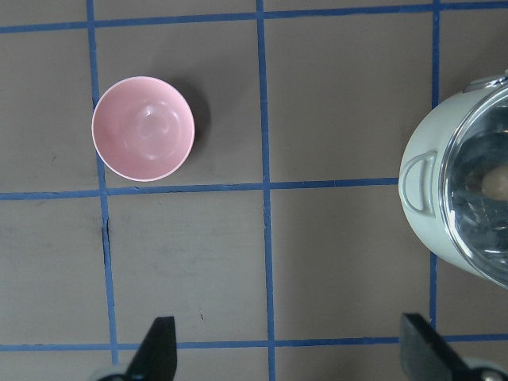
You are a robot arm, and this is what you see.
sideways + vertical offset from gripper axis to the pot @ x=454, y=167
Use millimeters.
right 199; up 59
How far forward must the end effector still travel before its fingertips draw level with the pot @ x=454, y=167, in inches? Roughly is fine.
9
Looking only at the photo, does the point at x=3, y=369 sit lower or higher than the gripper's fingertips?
lower
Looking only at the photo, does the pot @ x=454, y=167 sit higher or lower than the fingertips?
higher
